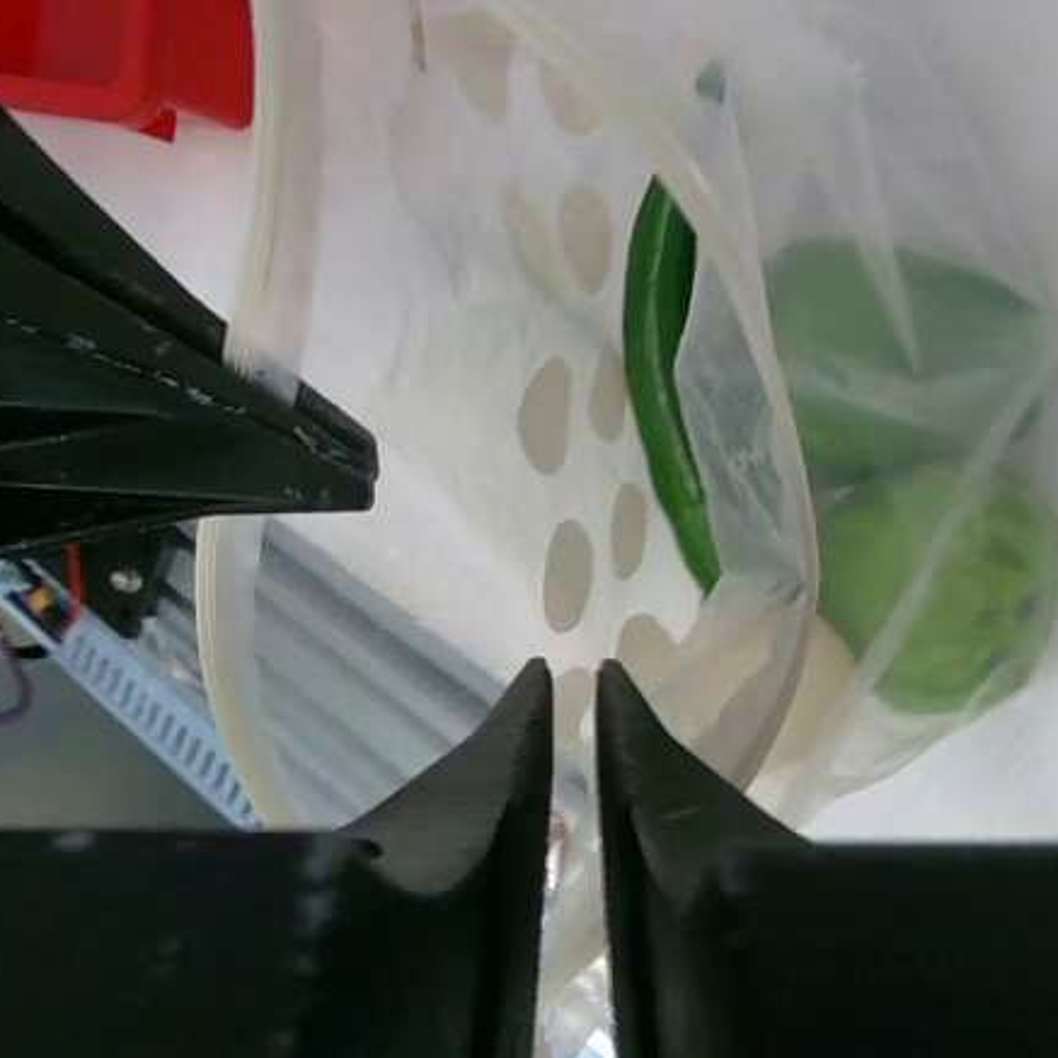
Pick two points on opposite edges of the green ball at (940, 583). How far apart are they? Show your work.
True size ~ 8.4 cm
Opposite edges: (940, 463), (940, 713)
Size in pixels = 713 - 463 = 250 px
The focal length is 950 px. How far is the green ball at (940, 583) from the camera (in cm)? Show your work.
Depth = focal length * true size / size in pixels = 950 * 8.4 / 250 = 31.9 cm
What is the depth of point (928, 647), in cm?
31.0
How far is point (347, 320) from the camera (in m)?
0.43
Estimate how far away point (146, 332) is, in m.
0.15
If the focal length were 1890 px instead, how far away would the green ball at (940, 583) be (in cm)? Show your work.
Depth = focal length * true size / size in pixels = 1890 * 8.4 / 250 = 63.5 cm
